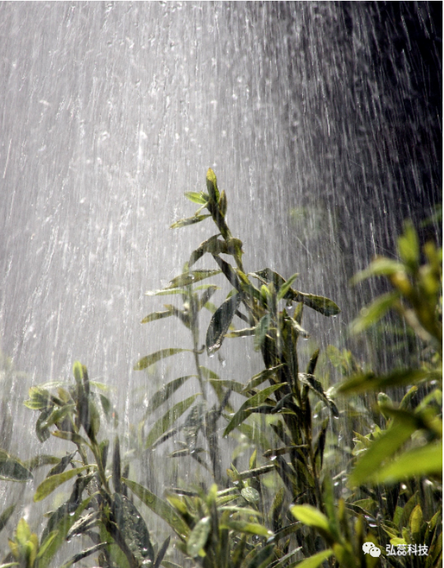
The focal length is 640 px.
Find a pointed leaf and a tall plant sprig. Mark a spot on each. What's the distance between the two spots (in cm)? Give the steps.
Pointed leaf: at (158, 507), depth ≈ 53.1 cm
Tall plant sprig: at (267, 341), depth ≈ 56.0 cm
Difference across the image ≈ 16.4 cm
Depth difference = 56.0 - 53.1 = 2.9 cm
Straight-line distance = √(difference across the image² + depth difference²) = √(16.4² + 2.9²) = 16.7 cm
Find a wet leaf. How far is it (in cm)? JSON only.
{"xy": [132, 528], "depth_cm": 52.3}
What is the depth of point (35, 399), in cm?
59.2
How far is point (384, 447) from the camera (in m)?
0.336
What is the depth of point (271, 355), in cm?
57.3
